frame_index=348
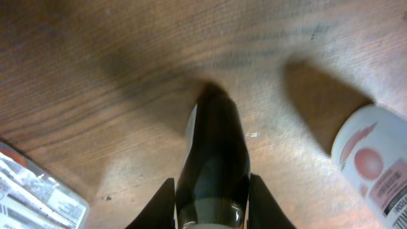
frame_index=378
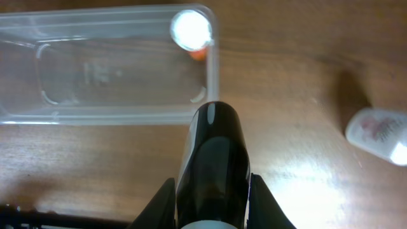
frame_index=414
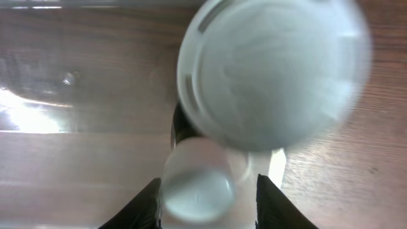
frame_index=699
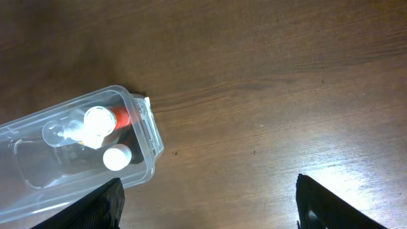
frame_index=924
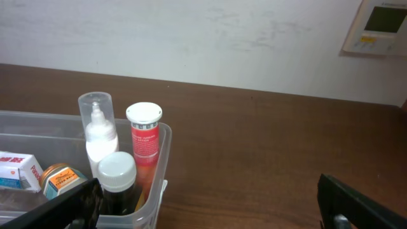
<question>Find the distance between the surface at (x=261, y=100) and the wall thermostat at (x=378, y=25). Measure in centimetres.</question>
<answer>34.1 cm</answer>
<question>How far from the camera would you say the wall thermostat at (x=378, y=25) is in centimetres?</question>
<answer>51.5 cm</answer>
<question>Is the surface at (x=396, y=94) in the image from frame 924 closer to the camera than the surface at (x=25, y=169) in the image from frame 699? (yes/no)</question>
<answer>No</answer>
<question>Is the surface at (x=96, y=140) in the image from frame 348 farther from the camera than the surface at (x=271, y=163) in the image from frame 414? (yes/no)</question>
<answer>No</answer>
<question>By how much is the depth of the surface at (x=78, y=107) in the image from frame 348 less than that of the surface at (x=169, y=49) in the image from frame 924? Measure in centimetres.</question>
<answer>44.5 cm</answer>
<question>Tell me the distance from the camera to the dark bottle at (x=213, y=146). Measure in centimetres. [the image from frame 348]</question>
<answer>9.6 cm</answer>
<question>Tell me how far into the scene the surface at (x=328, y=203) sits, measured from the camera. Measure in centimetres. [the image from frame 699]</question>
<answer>7.1 cm</answer>
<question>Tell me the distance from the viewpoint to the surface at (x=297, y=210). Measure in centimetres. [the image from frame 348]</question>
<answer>22.6 cm</answer>
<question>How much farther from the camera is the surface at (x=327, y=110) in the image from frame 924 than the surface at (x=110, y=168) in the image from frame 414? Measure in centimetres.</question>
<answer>32.8 cm</answer>
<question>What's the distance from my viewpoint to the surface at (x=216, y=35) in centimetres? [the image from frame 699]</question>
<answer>33.9 cm</answer>
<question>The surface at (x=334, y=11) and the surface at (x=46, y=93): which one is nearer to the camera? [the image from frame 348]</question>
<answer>The surface at (x=334, y=11)</answer>
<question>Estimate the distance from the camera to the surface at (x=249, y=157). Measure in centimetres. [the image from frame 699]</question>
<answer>35.2 cm</answer>
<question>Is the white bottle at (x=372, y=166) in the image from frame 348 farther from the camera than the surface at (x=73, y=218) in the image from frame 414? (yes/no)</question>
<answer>No</answer>
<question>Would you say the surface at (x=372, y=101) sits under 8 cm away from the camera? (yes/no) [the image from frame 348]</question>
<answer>No</answer>
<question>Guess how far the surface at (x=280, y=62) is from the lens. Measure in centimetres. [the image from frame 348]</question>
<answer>13.6 cm</answer>
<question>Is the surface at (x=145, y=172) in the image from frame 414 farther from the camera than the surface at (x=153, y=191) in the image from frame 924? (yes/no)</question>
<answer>Yes</answer>
